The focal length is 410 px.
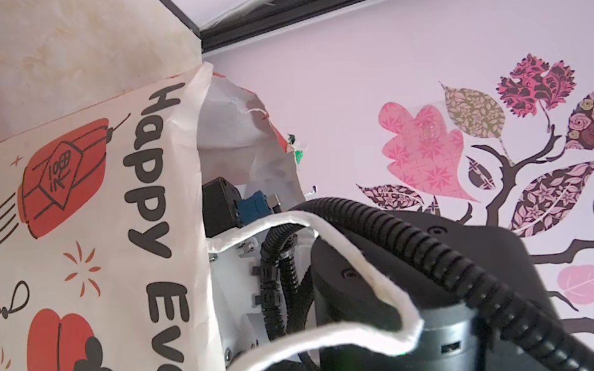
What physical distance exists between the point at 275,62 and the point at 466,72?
0.307 metres

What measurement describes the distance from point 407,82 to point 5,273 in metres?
0.655

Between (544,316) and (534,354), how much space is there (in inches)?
0.40

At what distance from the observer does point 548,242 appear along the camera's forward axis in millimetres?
643

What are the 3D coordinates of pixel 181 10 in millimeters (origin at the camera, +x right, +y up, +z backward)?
(-215, 300, -738)

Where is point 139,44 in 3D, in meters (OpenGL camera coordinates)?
(-0.224, 0.186, -0.553)

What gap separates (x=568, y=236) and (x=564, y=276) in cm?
5.0

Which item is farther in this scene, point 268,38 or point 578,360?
point 268,38

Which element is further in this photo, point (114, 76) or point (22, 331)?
point (114, 76)

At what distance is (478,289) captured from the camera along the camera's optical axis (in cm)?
13.1

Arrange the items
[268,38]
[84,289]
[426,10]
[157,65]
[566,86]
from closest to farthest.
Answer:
[84,289], [157,65], [566,86], [426,10], [268,38]

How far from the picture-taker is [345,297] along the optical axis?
0.439 feet

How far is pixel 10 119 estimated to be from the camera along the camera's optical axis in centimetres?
33.1

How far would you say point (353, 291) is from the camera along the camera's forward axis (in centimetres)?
13.5

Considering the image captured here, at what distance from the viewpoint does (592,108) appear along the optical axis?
65.6 centimetres

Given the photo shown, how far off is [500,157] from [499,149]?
1.1 cm

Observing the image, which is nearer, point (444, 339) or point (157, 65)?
point (444, 339)

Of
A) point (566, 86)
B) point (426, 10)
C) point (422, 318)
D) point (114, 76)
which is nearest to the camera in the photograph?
point (422, 318)

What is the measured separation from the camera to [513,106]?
67.9cm

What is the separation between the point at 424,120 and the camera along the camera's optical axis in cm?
70.7

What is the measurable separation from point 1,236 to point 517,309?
0.218 meters

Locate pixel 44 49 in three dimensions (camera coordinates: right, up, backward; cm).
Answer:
(-26.0, 13.3, -38.3)

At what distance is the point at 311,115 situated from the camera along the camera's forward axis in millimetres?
756
